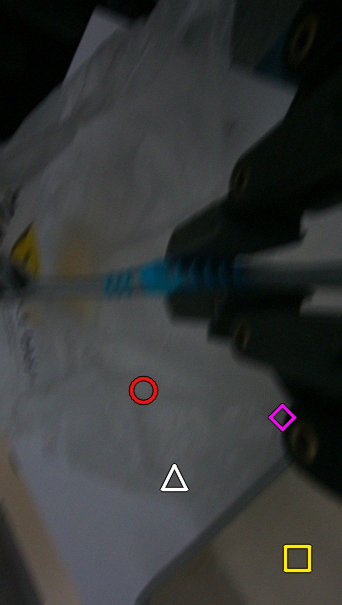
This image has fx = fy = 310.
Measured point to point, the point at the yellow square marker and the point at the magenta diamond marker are 9.7 cm apart.
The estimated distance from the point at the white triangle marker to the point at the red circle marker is 6.0 cm.
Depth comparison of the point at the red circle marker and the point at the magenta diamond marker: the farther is the point at the magenta diamond marker.
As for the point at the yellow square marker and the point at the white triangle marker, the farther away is the point at the yellow square marker.
